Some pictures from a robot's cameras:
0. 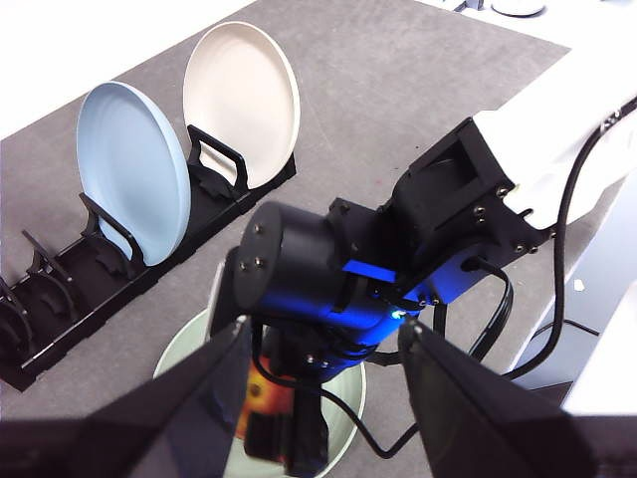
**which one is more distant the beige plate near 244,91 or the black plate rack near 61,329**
beige plate

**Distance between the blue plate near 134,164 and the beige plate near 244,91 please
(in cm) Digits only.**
16.7

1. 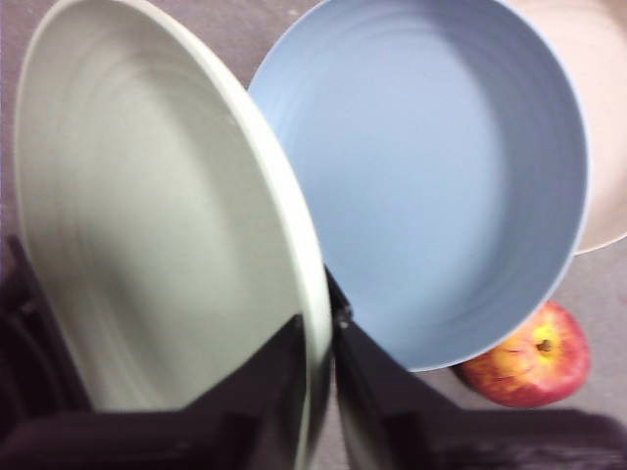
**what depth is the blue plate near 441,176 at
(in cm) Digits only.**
23.5

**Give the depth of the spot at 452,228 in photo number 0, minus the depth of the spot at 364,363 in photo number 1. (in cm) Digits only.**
13.2

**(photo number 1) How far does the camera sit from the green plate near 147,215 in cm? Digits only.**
18.1

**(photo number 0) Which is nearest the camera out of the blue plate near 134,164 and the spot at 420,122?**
blue plate near 134,164

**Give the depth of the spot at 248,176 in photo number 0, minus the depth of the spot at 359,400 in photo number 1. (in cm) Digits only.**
47.7

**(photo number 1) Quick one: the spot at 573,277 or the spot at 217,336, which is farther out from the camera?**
spot at 573,277

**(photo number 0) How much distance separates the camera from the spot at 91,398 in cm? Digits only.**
45.1

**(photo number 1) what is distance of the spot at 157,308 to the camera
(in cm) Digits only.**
19.2

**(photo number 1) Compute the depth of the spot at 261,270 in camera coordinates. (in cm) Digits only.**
14.7

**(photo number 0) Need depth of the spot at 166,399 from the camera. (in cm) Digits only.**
8.5

